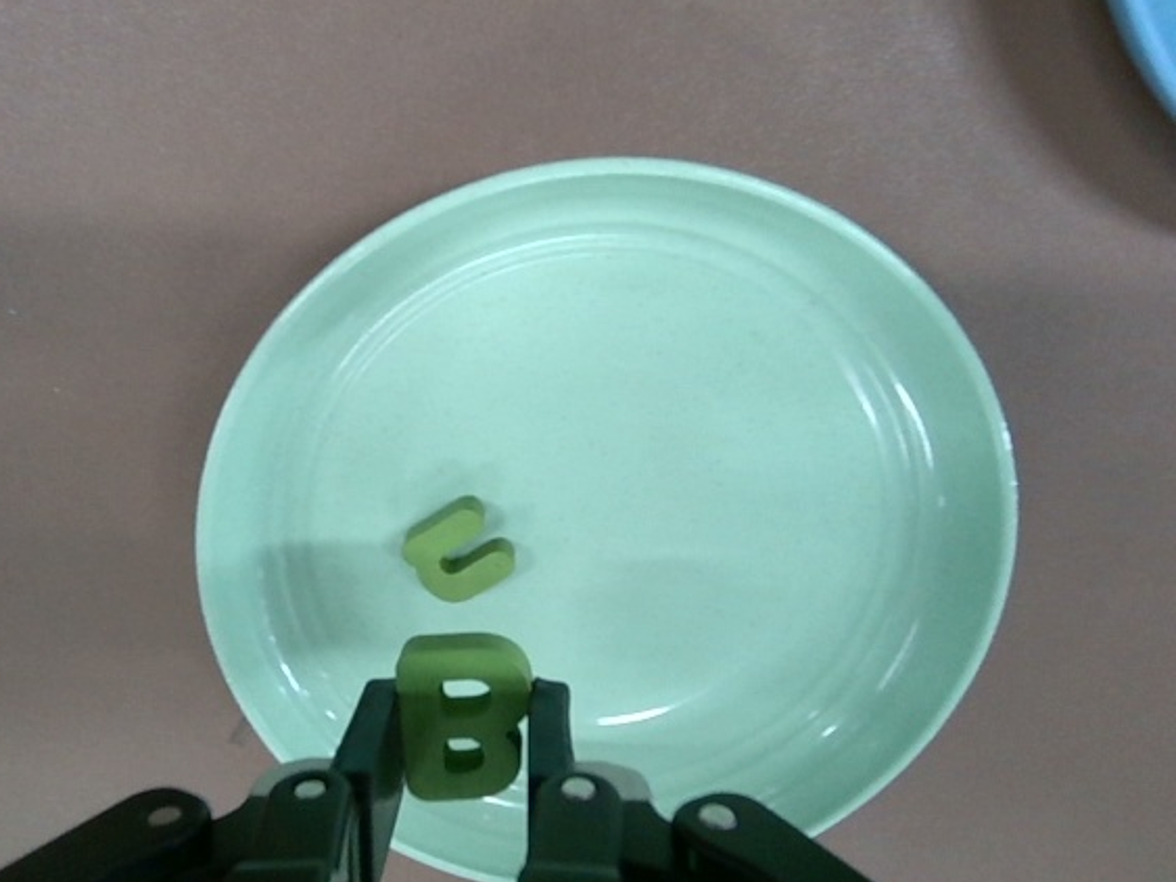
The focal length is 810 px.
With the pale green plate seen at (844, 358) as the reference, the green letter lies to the left in the picture.
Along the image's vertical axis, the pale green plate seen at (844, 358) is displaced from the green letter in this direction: up.
